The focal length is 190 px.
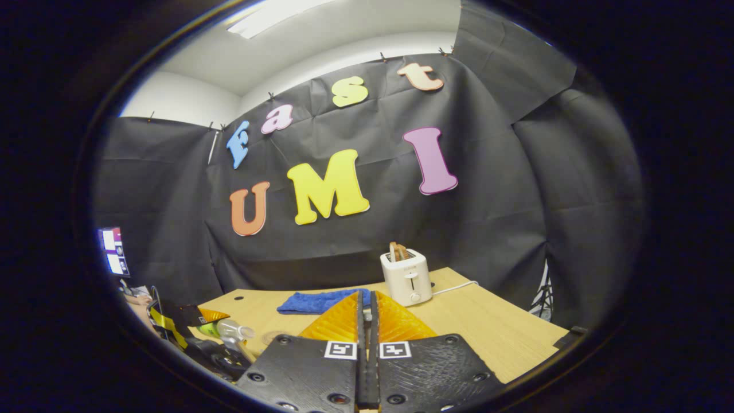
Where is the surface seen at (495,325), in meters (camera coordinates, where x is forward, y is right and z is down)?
(0.236, 0.257, 0.264)

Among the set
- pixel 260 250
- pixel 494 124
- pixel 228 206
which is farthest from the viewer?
pixel 228 206

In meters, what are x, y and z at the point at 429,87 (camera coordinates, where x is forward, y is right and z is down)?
(0.707, 0.309, -0.713)

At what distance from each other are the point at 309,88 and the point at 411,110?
28.51 inches

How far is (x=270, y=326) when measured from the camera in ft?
1.329

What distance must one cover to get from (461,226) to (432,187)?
203 mm

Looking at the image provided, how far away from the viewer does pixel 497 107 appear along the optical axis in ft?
1.831

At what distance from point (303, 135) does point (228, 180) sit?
579mm

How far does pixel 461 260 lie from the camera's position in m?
0.631

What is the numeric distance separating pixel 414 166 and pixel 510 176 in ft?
1.298

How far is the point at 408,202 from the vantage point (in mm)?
666

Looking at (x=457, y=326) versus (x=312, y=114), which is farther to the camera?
(x=312, y=114)

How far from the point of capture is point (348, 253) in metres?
0.693

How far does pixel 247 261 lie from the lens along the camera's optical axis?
2.473 feet

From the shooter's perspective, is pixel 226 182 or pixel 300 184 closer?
pixel 300 184

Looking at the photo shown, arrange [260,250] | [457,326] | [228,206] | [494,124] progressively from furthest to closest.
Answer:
[228,206], [260,250], [494,124], [457,326]

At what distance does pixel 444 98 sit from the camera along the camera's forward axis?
0.657 meters

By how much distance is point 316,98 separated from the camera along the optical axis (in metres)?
0.877

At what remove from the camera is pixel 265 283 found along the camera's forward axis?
0.748 metres

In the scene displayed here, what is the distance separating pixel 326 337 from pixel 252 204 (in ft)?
3.073

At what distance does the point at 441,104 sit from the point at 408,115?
6.76 inches

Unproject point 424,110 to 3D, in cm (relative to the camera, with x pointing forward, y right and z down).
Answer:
(70.0, 25.1, -51.3)

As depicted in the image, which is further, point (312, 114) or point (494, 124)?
point (312, 114)
